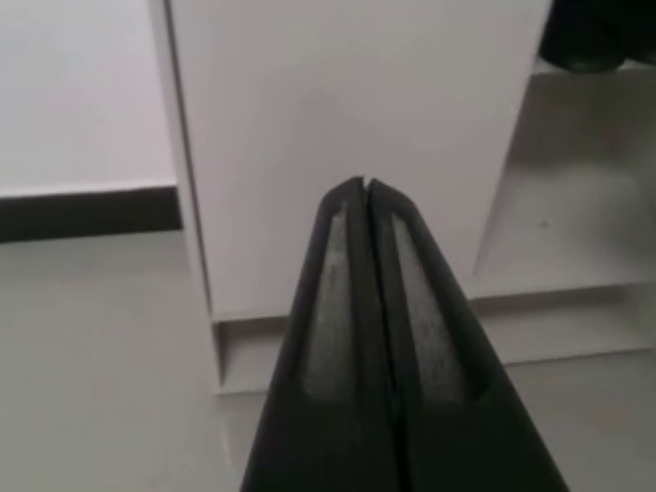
Looking at the spot at pixel 196,170 and the spot at pixel 224,381, the one further back is the spot at pixel 224,381.
The camera sees the spot at pixel 250,355 at a depth of 792 mm.
In camera coordinates, the spot at pixel 254,301 has a depth of 636 mm.
Looking through the camera, the spot at pixel 435,214 is about 598 mm away.
The image puts the spot at pixel 369,144 at a depth of 524 mm.
